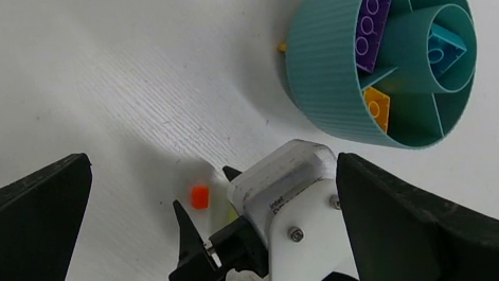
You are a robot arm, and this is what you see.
The gap between the jaw tips and the teal brick at (443, 50) is about 23.9 cm.
For the fingertips to be even with the purple brick at (372, 28), the arm must advance 15.8 cm.
With respect to the fingers, the purple brick at (372, 28) is located on the right.
